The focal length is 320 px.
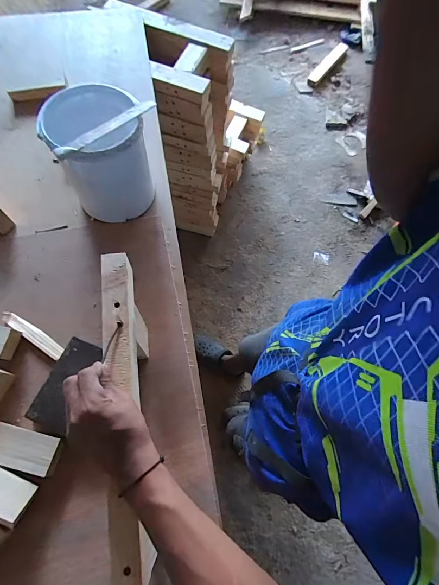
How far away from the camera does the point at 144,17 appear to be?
1.090 metres

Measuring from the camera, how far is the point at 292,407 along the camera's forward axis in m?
0.411

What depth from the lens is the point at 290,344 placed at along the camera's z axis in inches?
19.38

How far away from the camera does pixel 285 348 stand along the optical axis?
0.487 m

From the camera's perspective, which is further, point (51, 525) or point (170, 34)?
point (170, 34)

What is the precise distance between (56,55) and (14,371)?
37.68 inches

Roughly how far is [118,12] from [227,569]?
4.677 feet

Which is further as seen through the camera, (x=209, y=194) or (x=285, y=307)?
(x=285, y=307)

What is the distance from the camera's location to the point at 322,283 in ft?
5.310

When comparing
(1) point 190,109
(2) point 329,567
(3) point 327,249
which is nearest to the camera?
(1) point 190,109

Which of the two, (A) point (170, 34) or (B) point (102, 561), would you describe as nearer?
(B) point (102, 561)

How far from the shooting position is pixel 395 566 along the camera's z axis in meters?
0.197

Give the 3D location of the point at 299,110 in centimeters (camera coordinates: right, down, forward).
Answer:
(50.2, -112.6, 207.0)

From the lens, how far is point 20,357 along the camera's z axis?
599 millimetres

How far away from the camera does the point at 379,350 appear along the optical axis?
0.802 ft

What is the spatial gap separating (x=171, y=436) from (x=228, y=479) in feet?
2.784

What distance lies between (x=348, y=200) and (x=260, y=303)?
0.815m

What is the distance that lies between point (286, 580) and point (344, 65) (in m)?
2.811

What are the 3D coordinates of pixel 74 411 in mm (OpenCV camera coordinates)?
(-152, 125, 325)

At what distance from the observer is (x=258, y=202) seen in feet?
5.807

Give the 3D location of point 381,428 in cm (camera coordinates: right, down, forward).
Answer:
(10.8, 9.1, 20.6)

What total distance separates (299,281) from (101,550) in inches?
53.27

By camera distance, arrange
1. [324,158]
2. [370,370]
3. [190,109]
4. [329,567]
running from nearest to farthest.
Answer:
[370,370], [190,109], [329,567], [324,158]
